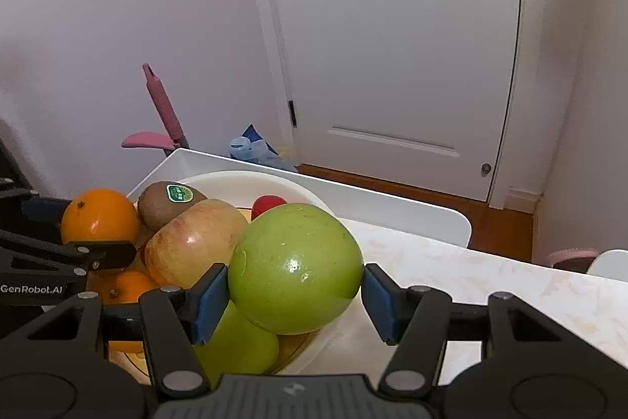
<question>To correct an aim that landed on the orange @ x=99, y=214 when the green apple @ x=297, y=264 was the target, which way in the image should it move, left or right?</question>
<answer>right</answer>
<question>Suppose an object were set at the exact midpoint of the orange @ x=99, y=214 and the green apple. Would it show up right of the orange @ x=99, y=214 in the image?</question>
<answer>yes</answer>
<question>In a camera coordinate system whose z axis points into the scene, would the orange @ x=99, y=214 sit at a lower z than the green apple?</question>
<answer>no</answer>
